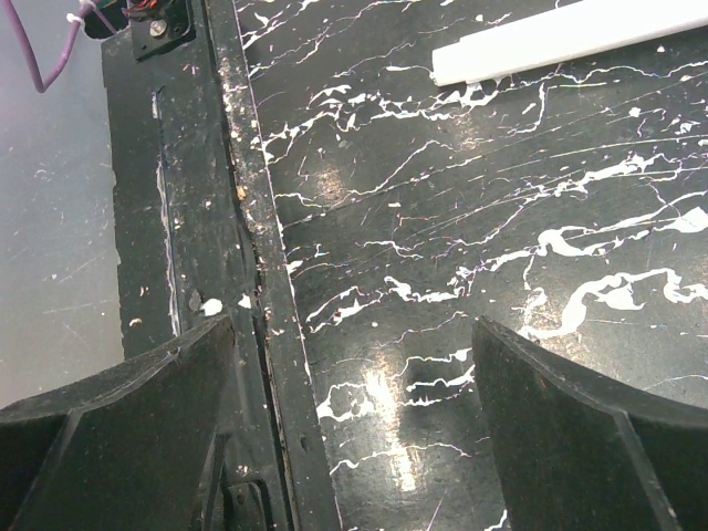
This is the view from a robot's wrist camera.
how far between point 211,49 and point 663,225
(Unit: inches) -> 16 inches
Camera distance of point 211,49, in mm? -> 421 millimetres
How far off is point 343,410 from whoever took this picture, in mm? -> 285 millimetres
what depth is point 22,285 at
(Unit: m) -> 0.41 metres
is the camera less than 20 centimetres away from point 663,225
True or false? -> False
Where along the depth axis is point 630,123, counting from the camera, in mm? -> 277 millimetres
